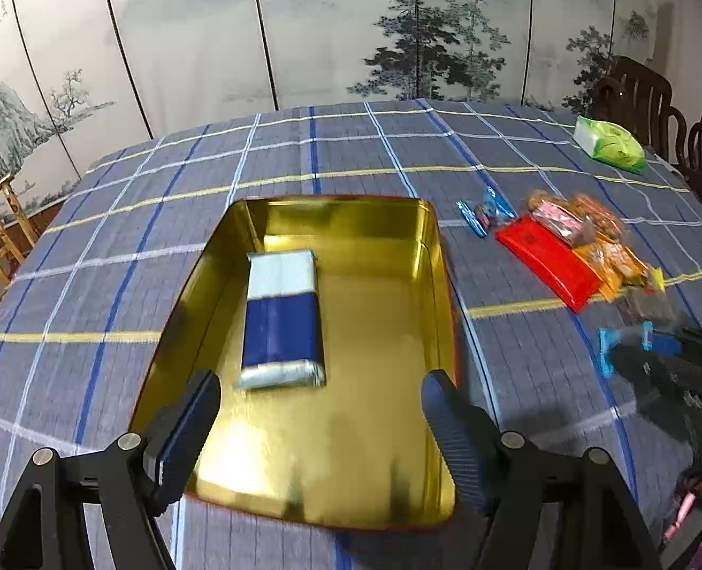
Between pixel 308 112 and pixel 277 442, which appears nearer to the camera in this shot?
pixel 277 442

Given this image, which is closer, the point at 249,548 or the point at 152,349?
the point at 249,548

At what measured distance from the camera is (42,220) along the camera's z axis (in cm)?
113.8

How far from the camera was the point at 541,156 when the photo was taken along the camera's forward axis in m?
0.430

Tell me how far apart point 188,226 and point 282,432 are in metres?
0.261

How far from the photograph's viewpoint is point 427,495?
16.4 centimetres

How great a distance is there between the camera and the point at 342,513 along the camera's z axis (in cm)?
15.9

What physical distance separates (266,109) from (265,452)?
113.6 cm

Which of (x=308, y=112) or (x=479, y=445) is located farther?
(x=308, y=112)

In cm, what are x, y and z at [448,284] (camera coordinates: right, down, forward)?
(6.2, -0.1, 20.4)

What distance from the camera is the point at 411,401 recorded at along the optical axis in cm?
20.6

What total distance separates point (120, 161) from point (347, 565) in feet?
2.380

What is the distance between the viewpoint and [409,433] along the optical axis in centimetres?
19.1

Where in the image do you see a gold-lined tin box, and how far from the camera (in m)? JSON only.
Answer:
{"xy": [378, 224], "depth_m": 0.289}

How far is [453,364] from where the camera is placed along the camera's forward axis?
172mm

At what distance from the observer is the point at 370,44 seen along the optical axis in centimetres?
87.1

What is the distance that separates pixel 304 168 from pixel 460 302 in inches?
10.48

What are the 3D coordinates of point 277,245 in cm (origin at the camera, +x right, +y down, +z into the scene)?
(-6.9, -3.8, 30.4)
